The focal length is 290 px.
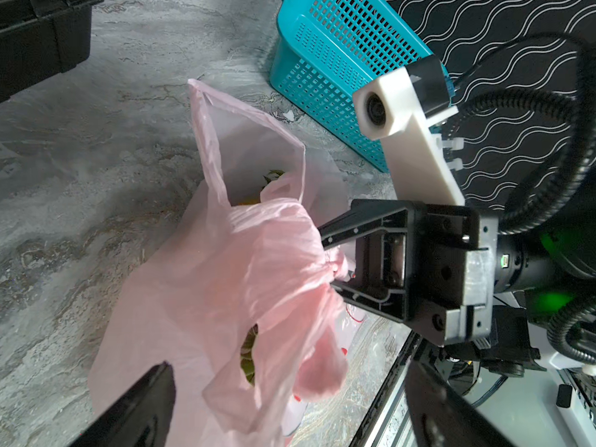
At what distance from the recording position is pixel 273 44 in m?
0.483

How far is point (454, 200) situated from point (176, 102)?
0.339 m

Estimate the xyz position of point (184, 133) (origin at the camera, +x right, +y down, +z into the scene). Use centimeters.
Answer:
(-14.4, -10.6, 35.5)

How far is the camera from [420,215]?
168 millimetres

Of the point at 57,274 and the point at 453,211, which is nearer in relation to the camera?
the point at 453,211

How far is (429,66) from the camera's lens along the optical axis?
16.5 cm

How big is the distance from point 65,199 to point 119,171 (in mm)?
55

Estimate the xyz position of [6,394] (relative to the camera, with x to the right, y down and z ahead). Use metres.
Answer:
(-0.232, 0.127, 0.223)

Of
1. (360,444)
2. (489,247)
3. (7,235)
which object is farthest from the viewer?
(360,444)

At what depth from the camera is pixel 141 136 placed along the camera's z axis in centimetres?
32.6

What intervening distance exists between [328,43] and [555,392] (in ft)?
2.986

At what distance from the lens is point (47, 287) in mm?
251

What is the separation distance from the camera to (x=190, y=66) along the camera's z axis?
15.10 inches

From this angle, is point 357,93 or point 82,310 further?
point 82,310

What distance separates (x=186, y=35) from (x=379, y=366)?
1.740 feet

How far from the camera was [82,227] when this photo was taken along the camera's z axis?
0.275m

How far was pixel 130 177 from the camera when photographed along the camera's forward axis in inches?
12.17

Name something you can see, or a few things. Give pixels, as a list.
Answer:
- plastic bag (209, 288)
